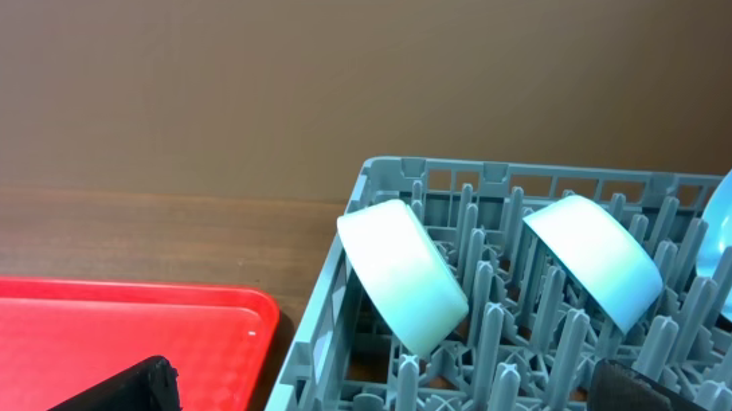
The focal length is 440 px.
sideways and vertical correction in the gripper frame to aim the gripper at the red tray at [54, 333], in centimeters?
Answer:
It's 28.2 cm left and 17.1 cm down.
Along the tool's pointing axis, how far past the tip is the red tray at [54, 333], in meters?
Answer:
The red tray at [54, 333]: 0.220 m.
